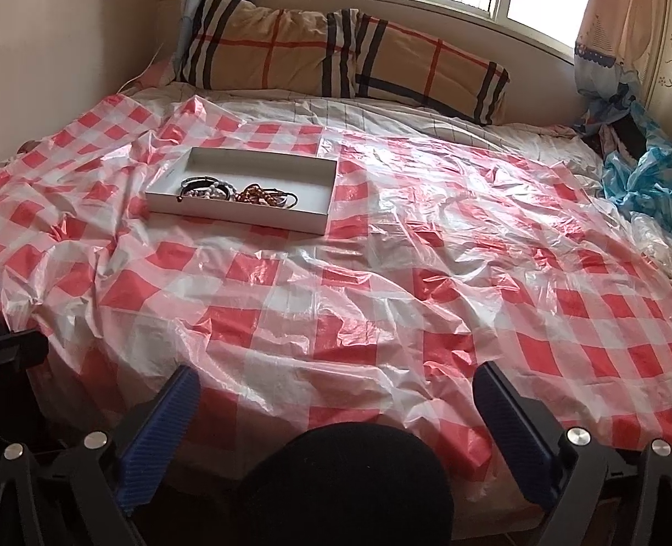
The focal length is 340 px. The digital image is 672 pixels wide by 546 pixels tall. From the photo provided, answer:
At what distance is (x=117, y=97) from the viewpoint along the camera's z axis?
2.461 feet

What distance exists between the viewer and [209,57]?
0.950 meters

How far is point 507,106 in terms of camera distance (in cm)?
112.1

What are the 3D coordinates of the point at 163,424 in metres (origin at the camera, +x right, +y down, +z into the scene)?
(-0.051, 0.045, 0.083)

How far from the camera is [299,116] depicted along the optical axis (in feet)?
3.048

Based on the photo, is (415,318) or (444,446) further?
(415,318)

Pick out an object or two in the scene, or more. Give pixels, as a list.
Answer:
- amber bead bracelet (256, 193)
- shallow white box (329, 193)
- pearl bracelet (205, 193)
- crumpled blue checked sheet (659, 180)

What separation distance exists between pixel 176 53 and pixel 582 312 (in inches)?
54.81

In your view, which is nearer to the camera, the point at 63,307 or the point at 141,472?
the point at 141,472

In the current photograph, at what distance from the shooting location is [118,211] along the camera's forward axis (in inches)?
18.17

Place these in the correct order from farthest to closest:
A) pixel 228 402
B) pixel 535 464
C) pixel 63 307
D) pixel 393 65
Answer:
pixel 393 65
pixel 63 307
pixel 228 402
pixel 535 464

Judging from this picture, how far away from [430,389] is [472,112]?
1126 mm

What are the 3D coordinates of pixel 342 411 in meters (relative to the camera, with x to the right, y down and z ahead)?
(0.005, 0.112, 0.258)

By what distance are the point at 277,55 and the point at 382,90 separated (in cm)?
38.3

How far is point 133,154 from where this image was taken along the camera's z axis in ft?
2.046

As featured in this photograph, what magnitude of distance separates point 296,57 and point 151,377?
109.0 cm

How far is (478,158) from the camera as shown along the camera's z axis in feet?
2.608

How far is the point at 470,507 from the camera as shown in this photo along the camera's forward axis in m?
0.230
